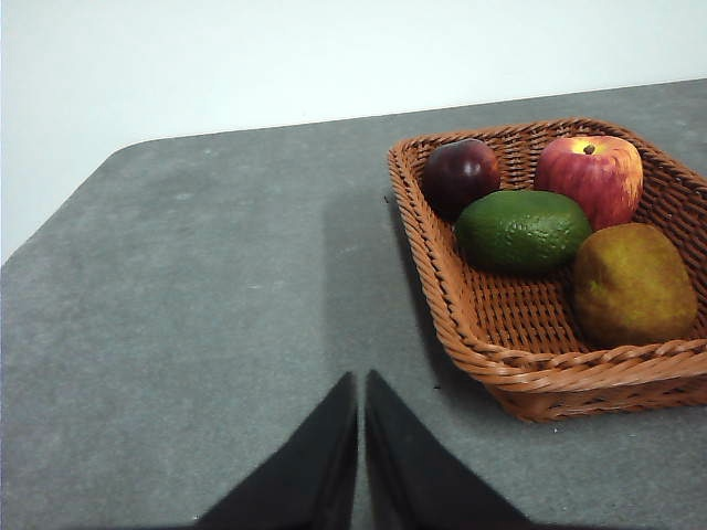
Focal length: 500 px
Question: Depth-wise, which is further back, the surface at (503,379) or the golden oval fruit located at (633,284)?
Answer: the golden oval fruit located at (633,284)

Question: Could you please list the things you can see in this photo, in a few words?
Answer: Several fruits, a wicker basket, a table, gripper fingers

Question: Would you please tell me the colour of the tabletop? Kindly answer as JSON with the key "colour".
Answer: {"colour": "grey"}

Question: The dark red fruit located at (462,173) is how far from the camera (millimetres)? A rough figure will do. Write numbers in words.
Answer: three hundred seventy-six millimetres

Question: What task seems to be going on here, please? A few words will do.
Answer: Possibly picking or placing fruit

